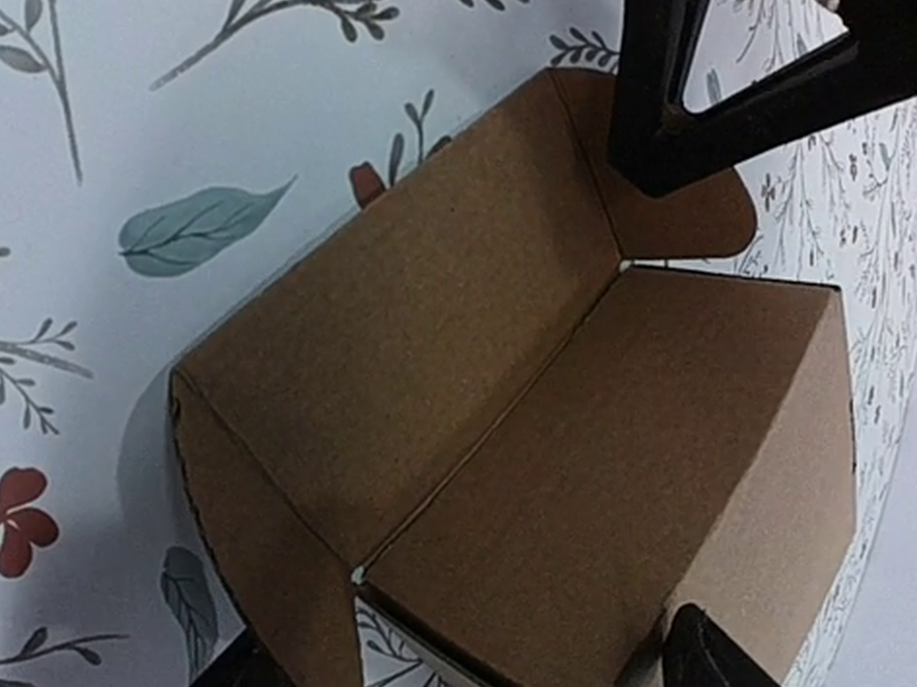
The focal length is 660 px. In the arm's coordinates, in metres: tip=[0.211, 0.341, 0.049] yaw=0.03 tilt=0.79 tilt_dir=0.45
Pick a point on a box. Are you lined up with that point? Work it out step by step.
Box: at (486, 425)
Spot straight below the gripper: (384, 587)
Error right in the image ≈ 0.035 m
Error up in the image ≈ 0.021 m
Image right, in the arm's axes = (cos(yaw), sin(yaw)) = (cos(0.03), sin(0.03)) = (1.000, 0.030)
Image up, in the arm's axes = (-sin(yaw), cos(yaw)) = (-0.030, 1.000)
Move = error right * image right + error up * image up = 0.035 * (1.000, 0.030) + 0.021 * (-0.030, 1.000) = (0.034, 0.022) m
New position = tip + move = (0.211, 0.341) + (0.034, 0.022) = (0.245, 0.363) m
Length of the move = sqrt(0.034^2 + 0.022^2) = 0.040 m
Lined up (within 0.02 m)? 0.040 >= 0.02, so no
